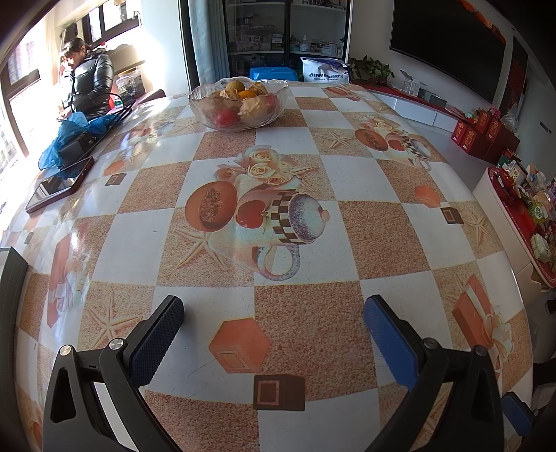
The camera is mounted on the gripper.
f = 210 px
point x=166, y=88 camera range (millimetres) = 1008
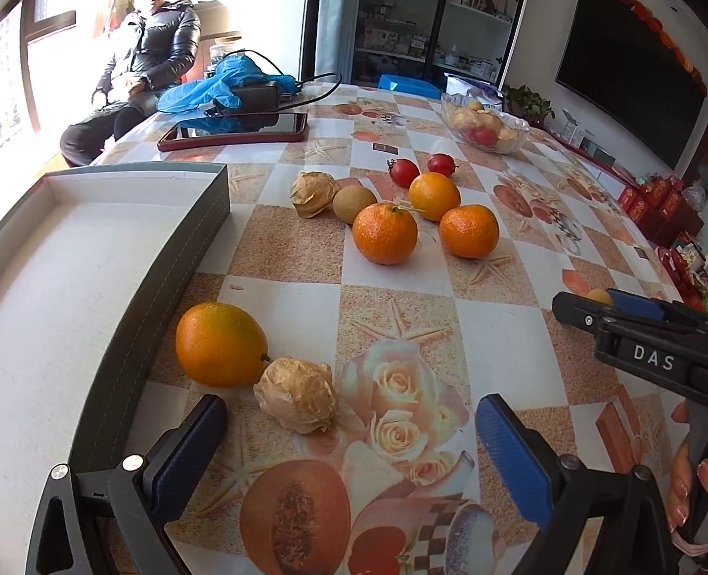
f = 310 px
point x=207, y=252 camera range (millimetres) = 162
